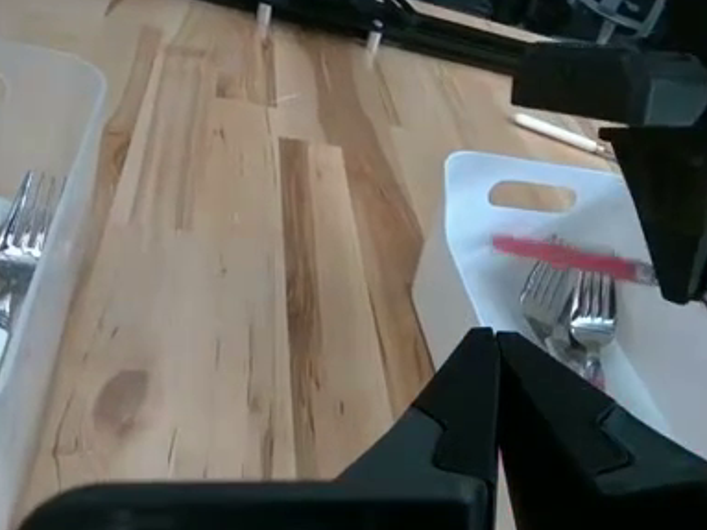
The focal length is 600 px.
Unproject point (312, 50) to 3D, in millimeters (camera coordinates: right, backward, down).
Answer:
(-35, -555, -196)

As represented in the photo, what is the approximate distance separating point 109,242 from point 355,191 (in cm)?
15.4

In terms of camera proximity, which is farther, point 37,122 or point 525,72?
point 37,122

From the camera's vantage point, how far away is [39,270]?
0.582 feet

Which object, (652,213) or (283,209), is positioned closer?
(652,213)

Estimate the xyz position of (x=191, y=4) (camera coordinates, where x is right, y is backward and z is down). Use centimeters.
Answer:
(-14.4, -55.9, -23.5)

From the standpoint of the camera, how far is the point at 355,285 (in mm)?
332

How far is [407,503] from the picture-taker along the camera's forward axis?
3.5 cm

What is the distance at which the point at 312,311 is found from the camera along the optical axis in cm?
31.0

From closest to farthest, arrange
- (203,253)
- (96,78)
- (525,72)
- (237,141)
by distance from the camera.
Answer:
(525,72) < (96,78) < (203,253) < (237,141)

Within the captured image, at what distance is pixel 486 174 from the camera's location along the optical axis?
0.31m

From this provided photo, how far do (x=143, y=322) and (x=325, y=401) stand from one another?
0.287 ft

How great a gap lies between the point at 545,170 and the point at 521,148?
0.21 meters

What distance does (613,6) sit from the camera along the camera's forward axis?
10.402 feet

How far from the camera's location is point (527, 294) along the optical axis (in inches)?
13.32

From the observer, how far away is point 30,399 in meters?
0.24

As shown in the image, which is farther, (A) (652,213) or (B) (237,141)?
(B) (237,141)

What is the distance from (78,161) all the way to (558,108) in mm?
161

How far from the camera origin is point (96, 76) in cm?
26.6

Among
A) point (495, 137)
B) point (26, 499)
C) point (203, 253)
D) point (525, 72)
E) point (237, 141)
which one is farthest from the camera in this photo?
point (495, 137)

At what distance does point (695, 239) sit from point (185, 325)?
0.722ft

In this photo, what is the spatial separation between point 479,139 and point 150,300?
32.2cm

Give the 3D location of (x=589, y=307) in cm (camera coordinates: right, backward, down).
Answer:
(13.6, -32.9, 2.5)
